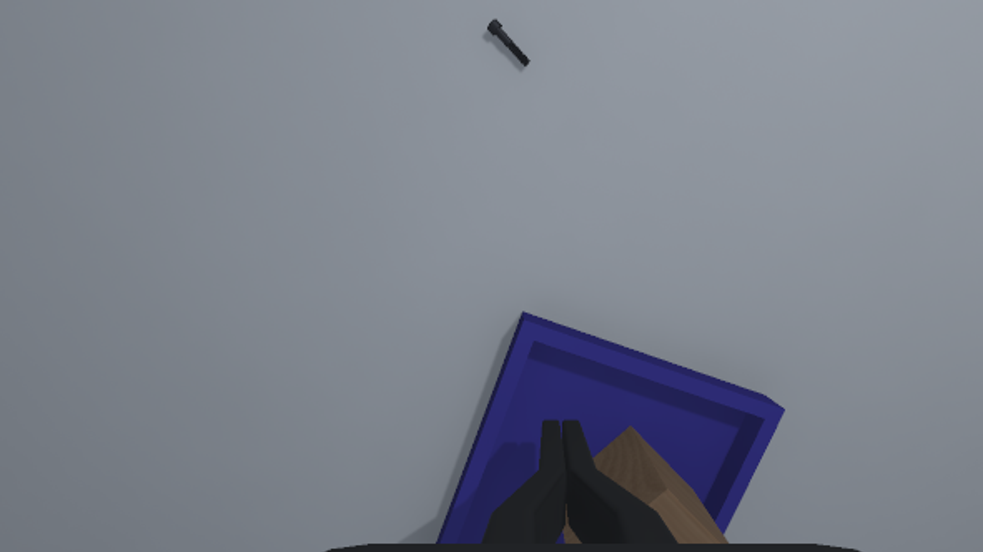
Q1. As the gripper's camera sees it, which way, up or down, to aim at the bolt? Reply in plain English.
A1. Seen from the hand camera, aiming at the bolt calls for a shift up.

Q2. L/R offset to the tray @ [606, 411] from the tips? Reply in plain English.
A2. The off-center distance of the tray from the gripper centerline is 21 millimeters to the right.

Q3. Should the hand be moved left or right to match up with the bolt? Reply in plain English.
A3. The side of the gripper that the bolt is on is the left.

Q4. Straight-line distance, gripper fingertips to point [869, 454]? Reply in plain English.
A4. Measured from the fingertips, point [869, 454] is 148 millimeters away.

